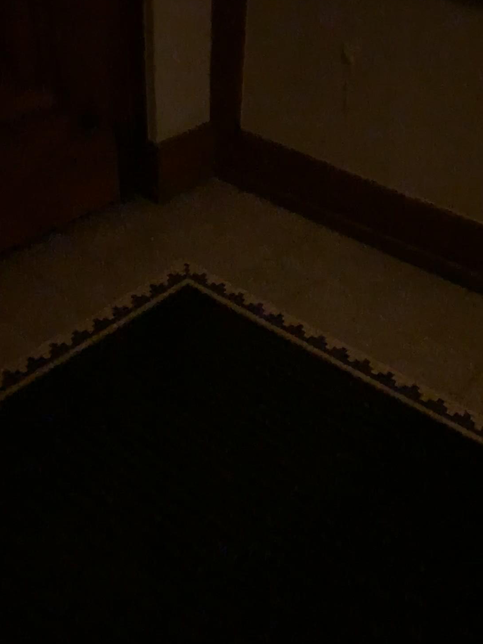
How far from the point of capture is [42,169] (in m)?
2.29

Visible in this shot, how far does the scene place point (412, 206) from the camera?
2.39 metres

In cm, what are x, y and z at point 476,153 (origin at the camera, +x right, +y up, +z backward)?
(72, 52, -216)

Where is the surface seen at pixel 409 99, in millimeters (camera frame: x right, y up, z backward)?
(526, 695, -2219)

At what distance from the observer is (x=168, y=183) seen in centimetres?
269

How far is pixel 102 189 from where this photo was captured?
8.36ft

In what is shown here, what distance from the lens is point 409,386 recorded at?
197cm

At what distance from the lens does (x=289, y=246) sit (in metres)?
2.49

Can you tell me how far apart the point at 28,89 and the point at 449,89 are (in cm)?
126

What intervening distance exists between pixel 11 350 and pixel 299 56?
1350mm

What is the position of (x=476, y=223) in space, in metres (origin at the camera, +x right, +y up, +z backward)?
(0.75, 0.32, -2.26)

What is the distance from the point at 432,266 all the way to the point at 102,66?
4.23ft

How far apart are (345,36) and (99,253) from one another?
106cm

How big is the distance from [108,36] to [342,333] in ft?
4.02

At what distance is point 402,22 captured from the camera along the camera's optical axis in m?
2.12

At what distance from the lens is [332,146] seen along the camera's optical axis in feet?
8.17

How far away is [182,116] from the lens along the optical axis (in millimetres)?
2614
